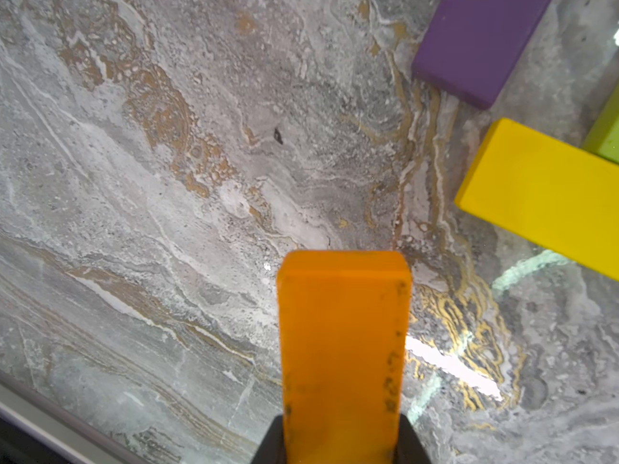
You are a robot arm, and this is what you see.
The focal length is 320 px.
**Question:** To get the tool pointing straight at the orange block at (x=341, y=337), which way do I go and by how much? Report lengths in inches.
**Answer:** Right 0.0 inches / up 1.6 inches

